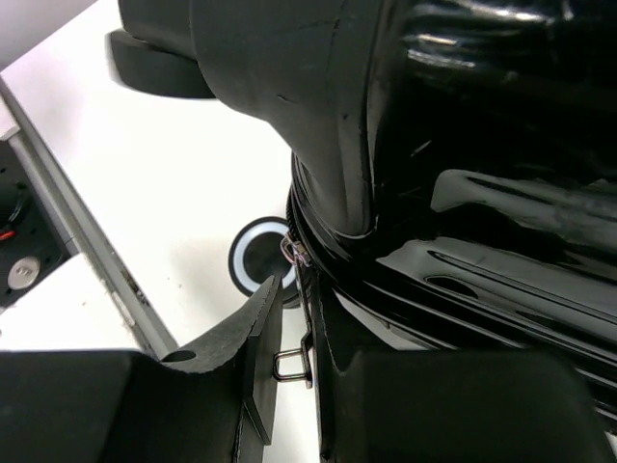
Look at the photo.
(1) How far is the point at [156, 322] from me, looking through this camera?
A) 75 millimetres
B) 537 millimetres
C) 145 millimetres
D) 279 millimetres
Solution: D
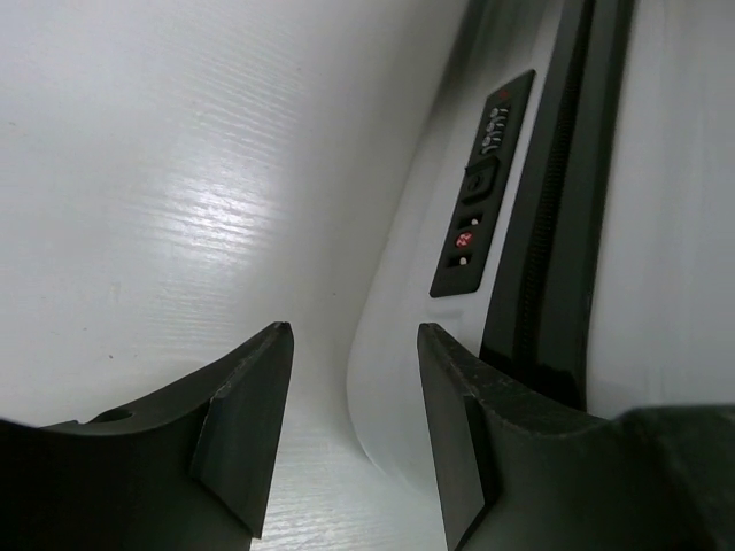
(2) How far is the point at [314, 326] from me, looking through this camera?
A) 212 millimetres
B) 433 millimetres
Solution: A
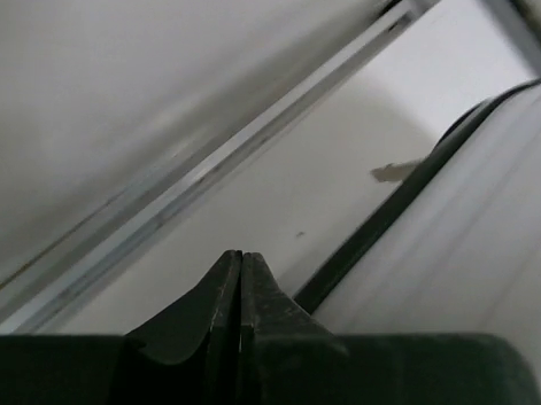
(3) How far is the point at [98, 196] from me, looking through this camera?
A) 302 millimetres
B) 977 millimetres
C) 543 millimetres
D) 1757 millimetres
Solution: A
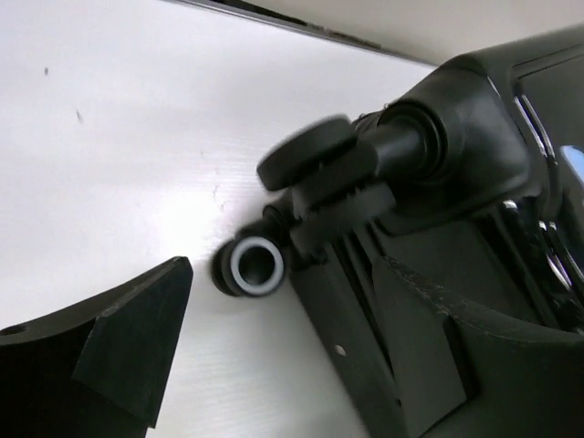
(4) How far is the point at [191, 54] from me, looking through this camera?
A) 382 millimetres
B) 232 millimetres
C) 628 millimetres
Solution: A
